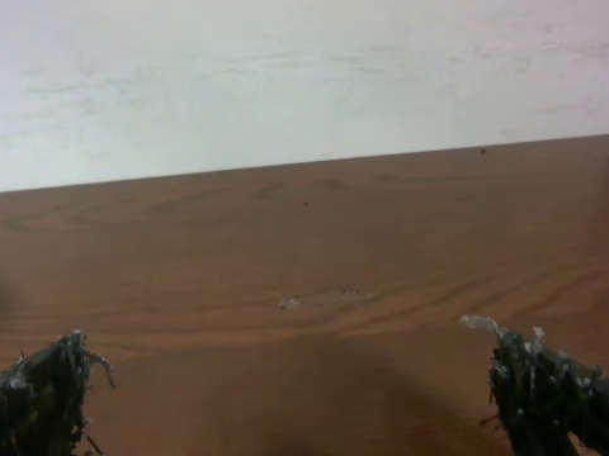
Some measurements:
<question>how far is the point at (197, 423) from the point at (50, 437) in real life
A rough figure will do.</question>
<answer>They're about 200mm apart.</answer>
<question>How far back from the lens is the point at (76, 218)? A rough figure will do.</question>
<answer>Depth: 500mm.</answer>
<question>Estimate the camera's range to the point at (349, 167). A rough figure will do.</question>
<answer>Depth: 584mm.</answer>
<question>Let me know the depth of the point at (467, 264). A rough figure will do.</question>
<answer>Maybe 392mm.</answer>
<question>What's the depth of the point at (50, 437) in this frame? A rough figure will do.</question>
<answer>It's roughly 80mm from the lens.</answer>
